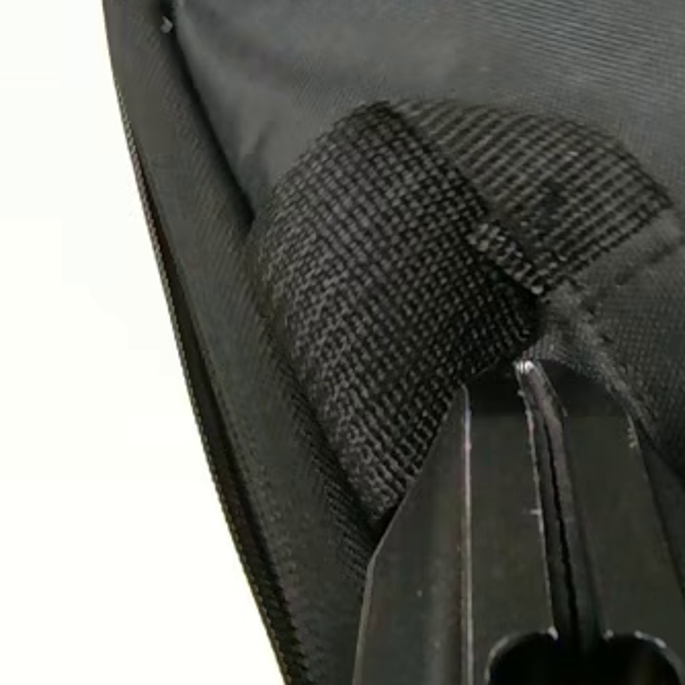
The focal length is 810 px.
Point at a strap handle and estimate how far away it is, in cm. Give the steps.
Pixel: (413, 275)
Endpoints: (302, 383), (541, 119)
Size in pixels = √((541 - 302)² + (383 - 119)²) = 356 px
Real size ≈ 4.6 cm
Depth = focal length × real size / size in pixels = 810 × 4.6 / 356 = 10.5 cm
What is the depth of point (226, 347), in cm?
10.7
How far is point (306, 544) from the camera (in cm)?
9.5
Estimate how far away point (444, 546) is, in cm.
6.5
